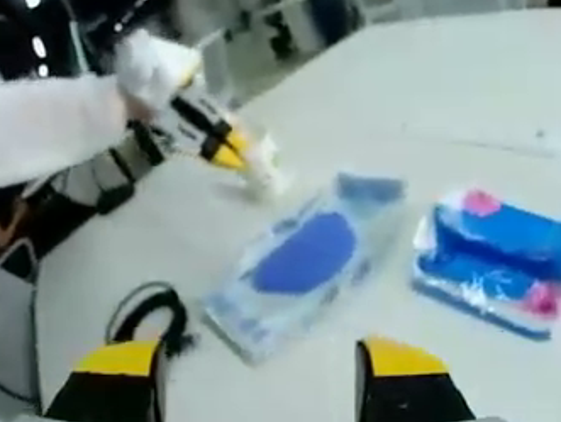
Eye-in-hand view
If I'm looking through this camera, how far away is the spot at (524, 360)?
7.0 inches
From where the camera stands, is the spot at (427, 205) or the spot at (460, 290) closer?
The spot at (460, 290)
What's the distance from my viewpoint to the spot at (549, 190)?
10.4 inches
Find the depth of the spot at (317, 239).
13.6 inches
